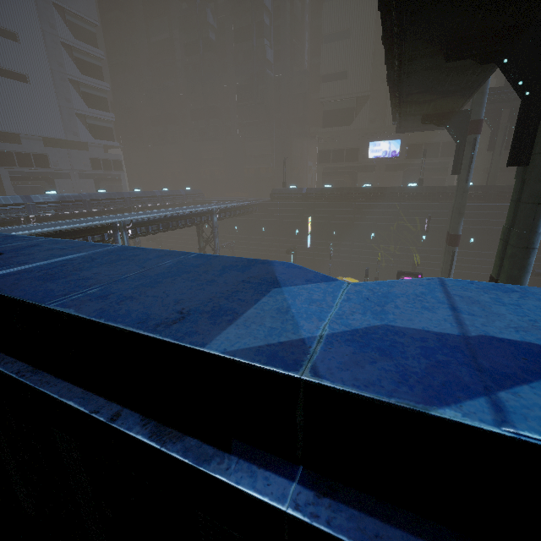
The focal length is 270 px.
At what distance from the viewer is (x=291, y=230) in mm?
45000

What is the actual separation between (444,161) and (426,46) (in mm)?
42403

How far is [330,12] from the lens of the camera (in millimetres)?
46688

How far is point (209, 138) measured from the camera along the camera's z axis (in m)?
59.1

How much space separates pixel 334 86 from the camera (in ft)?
163

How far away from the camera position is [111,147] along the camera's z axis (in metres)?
65.2

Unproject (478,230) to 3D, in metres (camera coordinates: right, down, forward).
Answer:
(26.37, -5.10, 34.38)

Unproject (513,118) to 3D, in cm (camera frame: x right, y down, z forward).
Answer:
(2945, -1839, 3278)

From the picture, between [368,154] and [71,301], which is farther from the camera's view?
[368,154]

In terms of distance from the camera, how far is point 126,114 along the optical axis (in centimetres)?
6669

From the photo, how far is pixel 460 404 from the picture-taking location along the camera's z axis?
71 centimetres

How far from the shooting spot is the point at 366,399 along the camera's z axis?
2.46 feet

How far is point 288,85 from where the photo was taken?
54.6 meters

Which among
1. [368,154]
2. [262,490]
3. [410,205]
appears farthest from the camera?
[368,154]

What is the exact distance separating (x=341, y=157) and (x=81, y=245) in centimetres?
5657

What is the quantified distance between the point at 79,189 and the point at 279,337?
7143 centimetres

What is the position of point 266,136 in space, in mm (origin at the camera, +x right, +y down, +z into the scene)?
(-799, -28140, 56812)

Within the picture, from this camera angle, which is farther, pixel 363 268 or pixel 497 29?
pixel 363 268

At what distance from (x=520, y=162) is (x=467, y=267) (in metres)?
29.9

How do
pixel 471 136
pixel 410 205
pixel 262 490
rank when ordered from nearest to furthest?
pixel 262 490
pixel 471 136
pixel 410 205

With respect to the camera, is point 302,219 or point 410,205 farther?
point 302,219

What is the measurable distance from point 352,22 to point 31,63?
56.5 meters

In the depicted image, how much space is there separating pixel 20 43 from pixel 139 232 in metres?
51.5
